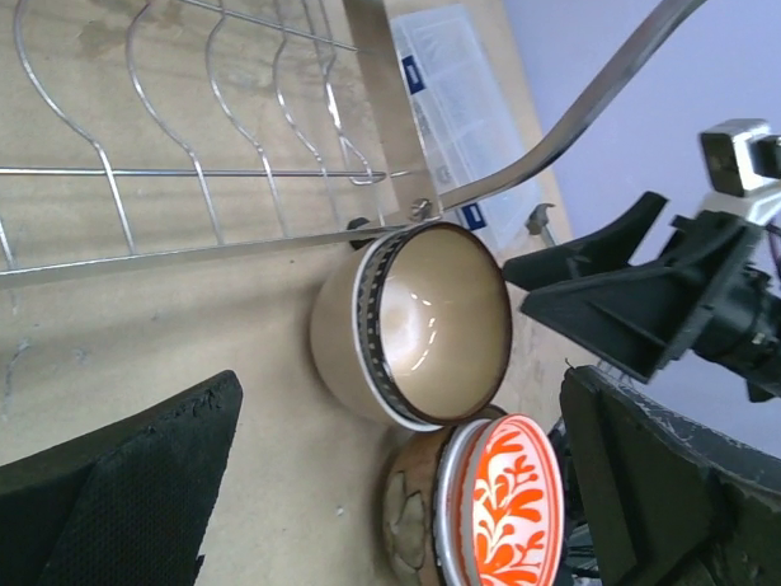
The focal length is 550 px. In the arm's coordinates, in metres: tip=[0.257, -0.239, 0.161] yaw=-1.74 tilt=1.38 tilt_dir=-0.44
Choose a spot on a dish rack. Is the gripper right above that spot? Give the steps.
Dish rack: pixel (186, 210)
Where the gripper would land: (128, 429)
Offset right in the image: about 0.004 m
Offset up in the image: about 0.109 m
Image right, in the arm's axes = (cos(yaw), sin(yaw)) = (cos(-1.74), sin(-1.74)) = (-0.168, -0.986)
Image up, in the arm's axes = (-sin(yaw), cos(yaw)) = (0.986, -0.168)
Move = offset right * image right + offset up * image up = 0.004 * (-0.168, -0.986) + 0.109 * (0.986, -0.168) = (0.107, -0.022) m
New position = tip + move = (0.257, -0.239) + (0.107, -0.022) = (0.364, -0.261) m
Distance to move = sqrt(0.107^2 + (-0.022)^2) = 0.109 m
Lined up (within 0.02 m)? 0.109 >= 0.02, so no
